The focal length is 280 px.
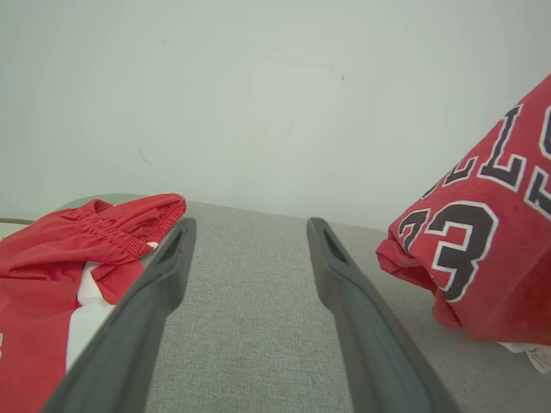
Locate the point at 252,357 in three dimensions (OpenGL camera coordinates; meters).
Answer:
(-0.018, -0.115, -0.216)

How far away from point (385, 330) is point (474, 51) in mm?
684

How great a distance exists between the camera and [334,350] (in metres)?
0.235

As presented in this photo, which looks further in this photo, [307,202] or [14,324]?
[307,202]

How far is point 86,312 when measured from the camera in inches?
7.33

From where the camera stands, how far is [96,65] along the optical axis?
50.7cm

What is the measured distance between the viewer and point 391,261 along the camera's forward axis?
0.831ft

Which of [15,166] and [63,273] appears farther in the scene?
[15,166]

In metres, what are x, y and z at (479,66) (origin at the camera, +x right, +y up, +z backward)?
(0.394, 0.271, -0.561)

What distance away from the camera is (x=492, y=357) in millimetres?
258

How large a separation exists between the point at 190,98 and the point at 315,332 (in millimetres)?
489

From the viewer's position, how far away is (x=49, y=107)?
52.7 cm

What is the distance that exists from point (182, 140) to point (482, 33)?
61.8cm

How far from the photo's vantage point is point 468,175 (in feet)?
0.668

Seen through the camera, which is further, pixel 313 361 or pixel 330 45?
pixel 330 45

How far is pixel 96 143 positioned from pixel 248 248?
1.493ft

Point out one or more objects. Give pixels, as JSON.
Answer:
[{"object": "hanging garment", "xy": [512, 230]}]

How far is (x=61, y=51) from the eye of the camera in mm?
491
